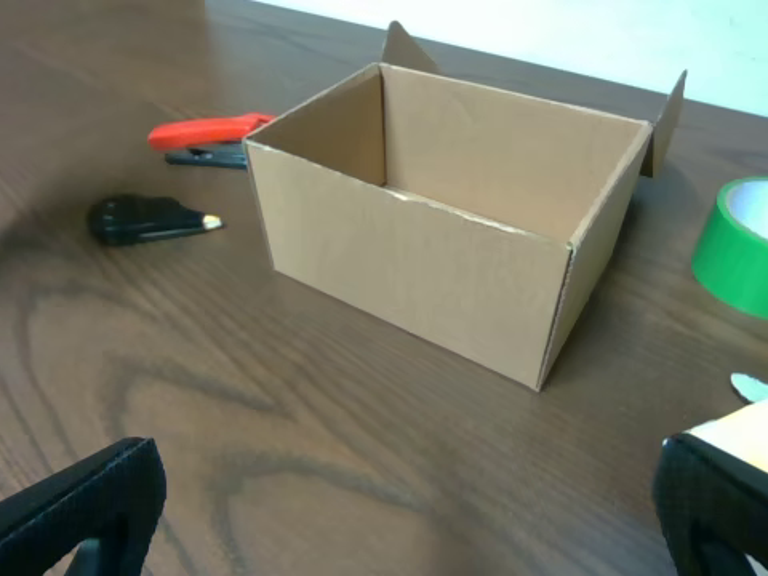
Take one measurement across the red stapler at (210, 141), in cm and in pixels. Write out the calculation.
Actual size ≈ 4.0 cm
Endpoints: (210, 119), (210, 165)
Apparent size = 165 - 119 = 46 px
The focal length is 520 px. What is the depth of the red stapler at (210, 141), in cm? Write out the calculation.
Distance from the camera = focal length · actual size / apparent size = 520 · 4.0 / 46 = 45.2 cm
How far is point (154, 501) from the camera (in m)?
0.095
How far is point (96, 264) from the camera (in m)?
0.363
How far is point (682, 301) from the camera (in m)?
0.329
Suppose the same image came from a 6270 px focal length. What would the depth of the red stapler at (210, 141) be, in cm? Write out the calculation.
Distance from the camera = focal length · actual size / apparent size = 6270 · 4.0 / 46 = 545.2 cm
